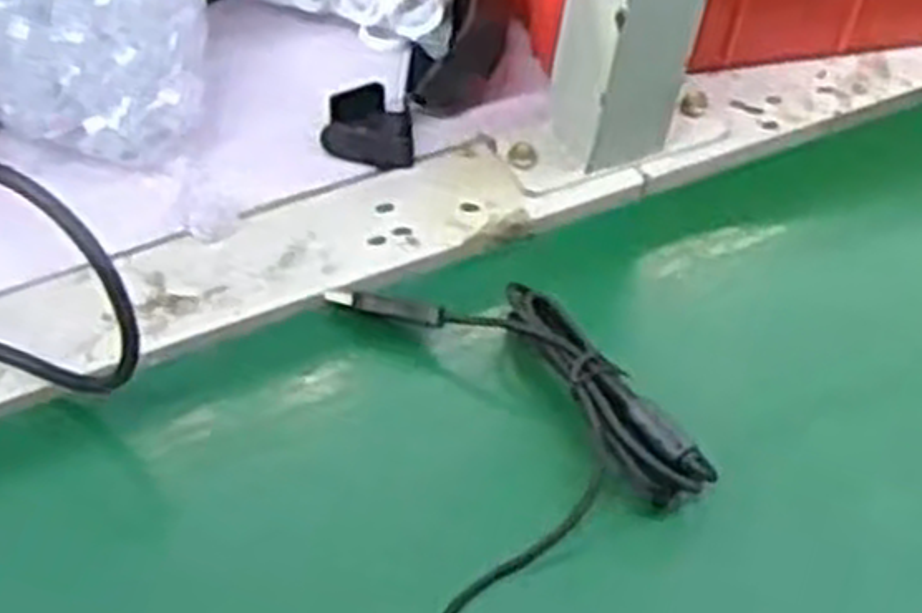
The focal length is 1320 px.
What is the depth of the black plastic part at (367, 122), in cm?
56.6
